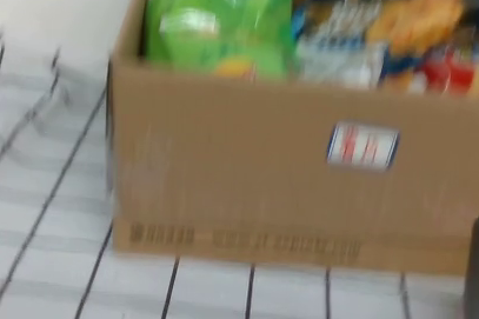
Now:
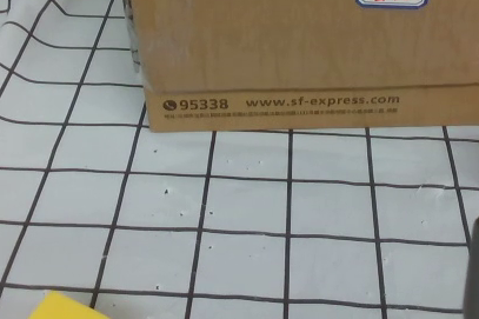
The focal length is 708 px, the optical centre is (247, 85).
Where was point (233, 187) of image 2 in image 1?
[191, 317]
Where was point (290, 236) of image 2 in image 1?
out of view
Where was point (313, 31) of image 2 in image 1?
[284, 174]
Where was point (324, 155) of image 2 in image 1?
[281, 296]
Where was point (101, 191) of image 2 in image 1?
[58, 311]
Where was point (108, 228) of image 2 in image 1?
out of view
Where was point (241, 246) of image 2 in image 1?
out of view
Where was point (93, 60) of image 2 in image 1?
[66, 174]
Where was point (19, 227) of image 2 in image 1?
out of view
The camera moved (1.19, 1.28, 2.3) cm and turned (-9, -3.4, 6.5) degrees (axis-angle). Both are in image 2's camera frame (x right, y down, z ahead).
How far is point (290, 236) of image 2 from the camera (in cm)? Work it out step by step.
Same point in image 1: out of view, so can't triangulate
Depth ≈ 38.3 cm
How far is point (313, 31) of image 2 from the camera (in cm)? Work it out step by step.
Same point in image 1: (284, 174)
Lens distortion: small
With the camera's turn undone = (284, 174) rotated by (9, 3.4, -6.5) degrees = (329, 56)
Parallax in y = 56 − 31 = 25 px
Pixels from centre = 56 − 85 = -29 px
Depth = (focal length × move down − pixels from centre × move ahead) ÷ parallax = (708 × 1.28 − (-29) × 2.3) ÷ 25 = (906.24 − (-66.7)) ÷ 25 = 972.94 ÷ 25 = 38.9 cm
